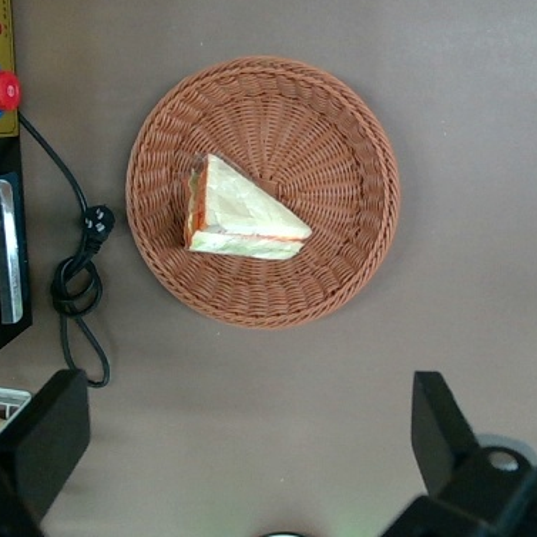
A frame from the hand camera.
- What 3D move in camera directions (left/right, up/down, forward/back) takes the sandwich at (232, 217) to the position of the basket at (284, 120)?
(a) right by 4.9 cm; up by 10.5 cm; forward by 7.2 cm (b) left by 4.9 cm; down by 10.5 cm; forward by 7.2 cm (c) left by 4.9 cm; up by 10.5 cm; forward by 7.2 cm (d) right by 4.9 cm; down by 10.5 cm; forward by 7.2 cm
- a
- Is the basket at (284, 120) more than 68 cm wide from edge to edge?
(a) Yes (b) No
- b
